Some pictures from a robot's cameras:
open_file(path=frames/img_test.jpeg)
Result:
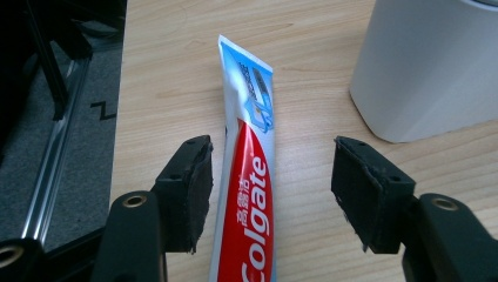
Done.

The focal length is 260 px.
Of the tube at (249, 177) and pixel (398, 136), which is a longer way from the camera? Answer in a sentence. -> When the tube at (249, 177) and pixel (398, 136) are compared by camera distance, the farther is pixel (398, 136).
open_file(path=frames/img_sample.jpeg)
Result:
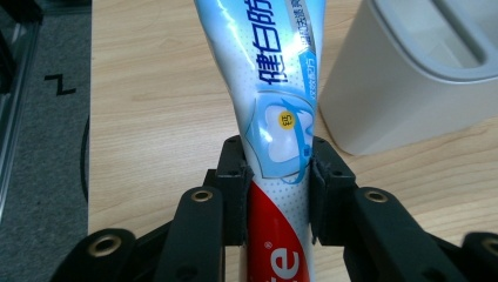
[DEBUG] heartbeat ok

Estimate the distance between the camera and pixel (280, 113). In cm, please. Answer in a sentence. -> From the lens, pixel (280, 113) is about 8.5 cm away.
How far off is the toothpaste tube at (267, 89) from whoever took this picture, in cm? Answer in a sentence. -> From the lens, the toothpaste tube at (267, 89) is about 8.5 cm away.
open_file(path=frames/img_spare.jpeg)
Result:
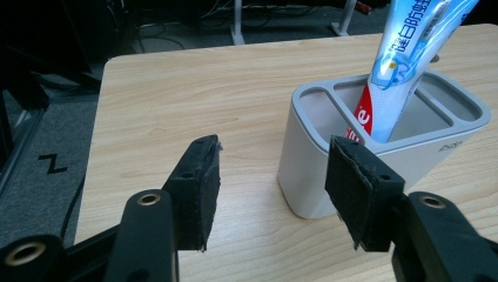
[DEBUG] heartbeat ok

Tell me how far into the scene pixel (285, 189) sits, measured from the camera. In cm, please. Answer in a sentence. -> From the look of it, pixel (285, 189) is 25.3 cm from the camera.
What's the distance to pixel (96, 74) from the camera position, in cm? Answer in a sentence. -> The z-distance from the camera to pixel (96, 74) is 132.0 cm.
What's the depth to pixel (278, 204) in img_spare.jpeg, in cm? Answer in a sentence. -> Pixel (278, 204) in img_spare.jpeg sits 26.3 cm from the camera.
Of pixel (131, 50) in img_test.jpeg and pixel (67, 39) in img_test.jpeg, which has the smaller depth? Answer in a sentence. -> Of pixel (131, 50) in img_test.jpeg and pixel (67, 39) in img_test.jpeg, the one in front from the camera's view is pixel (131, 50) in img_test.jpeg.
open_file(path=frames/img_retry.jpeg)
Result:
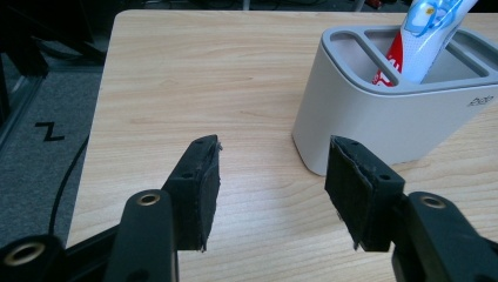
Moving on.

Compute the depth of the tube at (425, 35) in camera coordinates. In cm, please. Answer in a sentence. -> The tube at (425, 35) sits 18.7 cm from the camera.
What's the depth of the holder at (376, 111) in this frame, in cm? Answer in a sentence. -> Measured from the camera, the holder at (376, 111) is 17.0 cm away.
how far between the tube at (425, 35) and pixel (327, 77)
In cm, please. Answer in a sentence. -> Measured point to point, the tube at (425, 35) and pixel (327, 77) are 8.1 cm apart.
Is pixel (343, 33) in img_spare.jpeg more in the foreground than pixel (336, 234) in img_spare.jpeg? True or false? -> False
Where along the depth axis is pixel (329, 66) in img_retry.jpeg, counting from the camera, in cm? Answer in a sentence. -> The distance between the lens and pixel (329, 66) in img_retry.jpeg is 17.8 cm.
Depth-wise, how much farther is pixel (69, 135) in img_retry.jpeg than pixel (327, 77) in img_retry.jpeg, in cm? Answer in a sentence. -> The depth offset of pixel (69, 135) in img_retry.jpeg relative to pixel (327, 77) in img_retry.jpeg is 77.5 cm.
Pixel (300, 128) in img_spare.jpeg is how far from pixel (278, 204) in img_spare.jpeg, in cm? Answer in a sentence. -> Measured point to point, pixel (278, 204) in img_spare.jpeg and pixel (300, 128) in img_spare.jpeg are 10.6 cm apart.
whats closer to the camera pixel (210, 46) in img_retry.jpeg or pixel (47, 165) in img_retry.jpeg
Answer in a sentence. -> Weighing pixel (210, 46) in img_retry.jpeg against pixel (47, 165) in img_retry.jpeg for camera distance, the nearer is pixel (210, 46) in img_retry.jpeg.
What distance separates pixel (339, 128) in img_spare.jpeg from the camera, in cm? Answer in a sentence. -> The camera sees pixel (339, 128) in img_spare.jpeg at a depth of 23.5 cm.
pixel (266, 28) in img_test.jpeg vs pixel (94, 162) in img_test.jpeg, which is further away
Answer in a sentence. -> Of pixel (266, 28) in img_test.jpeg and pixel (94, 162) in img_test.jpeg, the one farther from the camera is pixel (94, 162) in img_test.jpeg.
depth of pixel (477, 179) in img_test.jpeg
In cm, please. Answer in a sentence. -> The distance from the camera to pixel (477, 179) in img_test.jpeg comes out to 17.1 cm.
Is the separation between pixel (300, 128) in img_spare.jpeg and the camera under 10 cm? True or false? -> False
